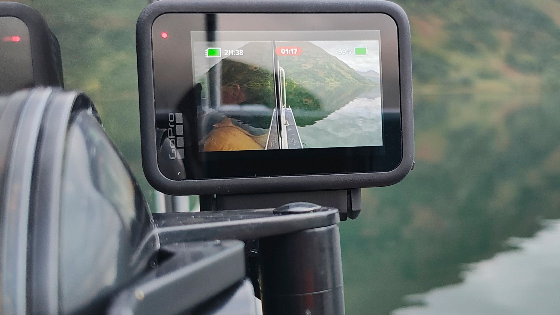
the gopro camera at (274,94) range from camera: 289 mm
